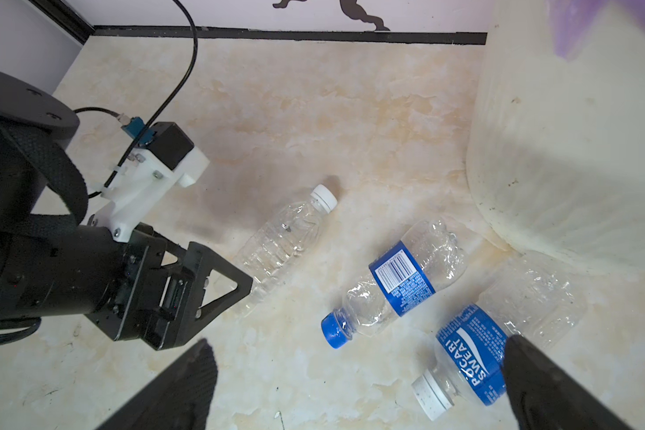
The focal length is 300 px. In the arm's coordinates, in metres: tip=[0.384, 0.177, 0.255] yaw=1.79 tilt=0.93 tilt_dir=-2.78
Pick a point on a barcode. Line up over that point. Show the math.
Barcode: pixel (395, 271)
Going straight down, the gripper lands at: (398, 341)
Gap right in the picture: about 0.004 m
Gap up in the picture: about 0.056 m
Picture right, in the arm's axes = (cos(yaw), sin(yaw)) = (cos(1.79), sin(1.79)) = (-0.217, 0.976)
Picture up, in the arm's axes = (-sin(yaw), cos(yaw)) = (-0.976, -0.217)
Move = gap right * picture right + gap up * picture up = 0.004 * (-0.217, 0.976) + 0.056 * (-0.976, -0.217) = (-0.056, -0.008) m
New position = tip + move = (0.384, 0.177) + (-0.056, -0.008) = (0.328, 0.169) m
Distance to move = sqrt((-0.056)^2 + (-0.008)^2) = 0.057 m
Already lined up (within 0.02 m)? 0.057 >= 0.02, so no
